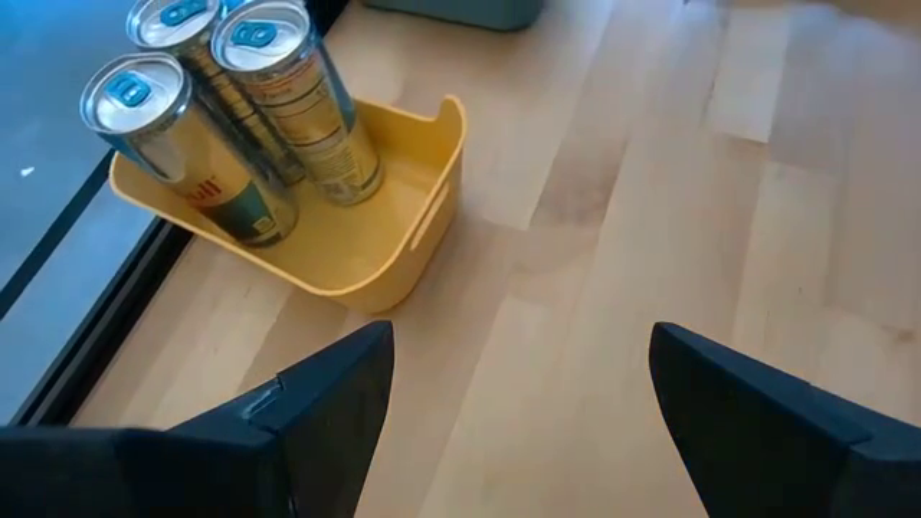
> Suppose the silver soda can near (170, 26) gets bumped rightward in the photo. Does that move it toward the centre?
yes
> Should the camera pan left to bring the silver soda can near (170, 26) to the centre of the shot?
yes
